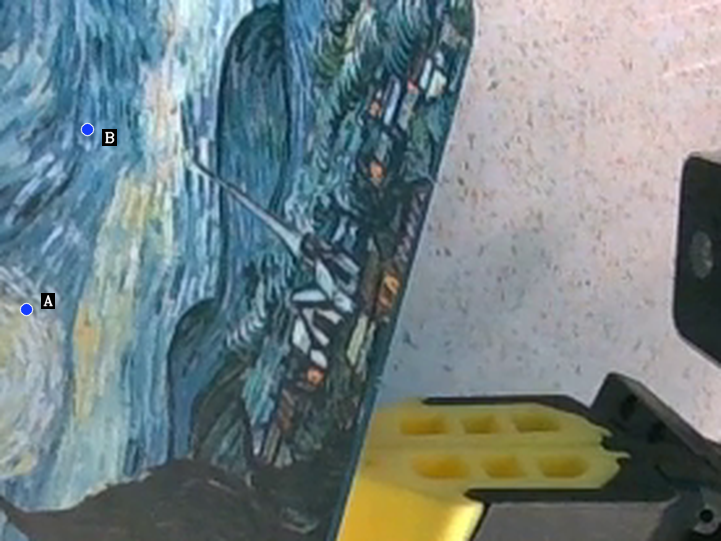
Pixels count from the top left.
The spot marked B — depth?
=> I'd say 4.8 in.
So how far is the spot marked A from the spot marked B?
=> Roughly 1.1 in in a straight line.
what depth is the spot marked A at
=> The depth is 4.1 in.
